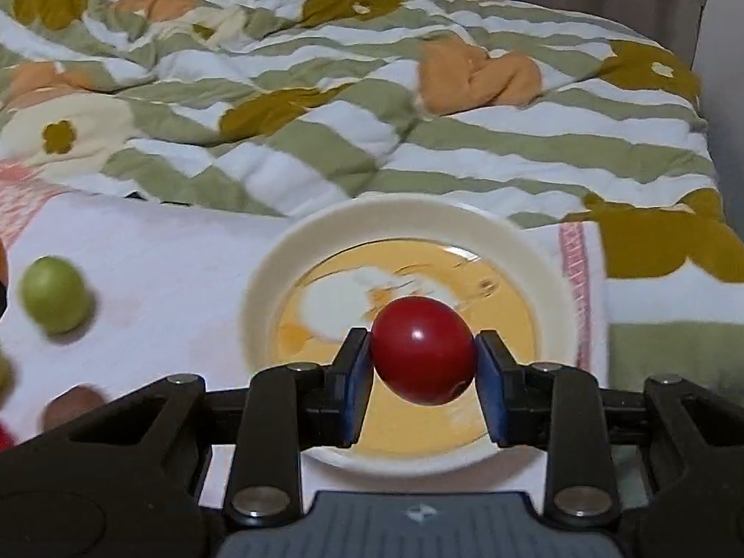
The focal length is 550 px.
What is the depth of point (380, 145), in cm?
77.6
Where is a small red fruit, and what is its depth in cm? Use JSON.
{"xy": [424, 350], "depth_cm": 12.7}
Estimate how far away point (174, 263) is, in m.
0.372
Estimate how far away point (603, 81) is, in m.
0.934
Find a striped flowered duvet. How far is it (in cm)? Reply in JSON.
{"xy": [339, 106], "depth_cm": 77.7}
